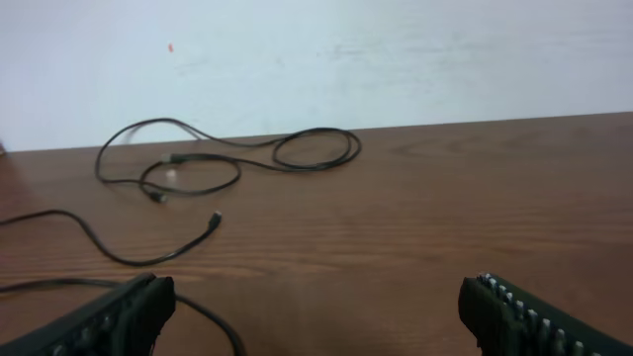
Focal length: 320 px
Input: What is the depth value of the spot at pixel (243, 270)?
Output: 32.7 centimetres
Input: What is the depth value of the spot at pixel (533, 147)?
Output: 53.0 centimetres
Input: What is the depth value of the spot at pixel (411, 99)?
Output: 60.3 centimetres
Input: What is the depth value of the spot at pixel (414, 56)?
Output: 56.3 centimetres
Input: What is the depth value of the spot at pixel (410, 207)?
Output: 40.6 centimetres
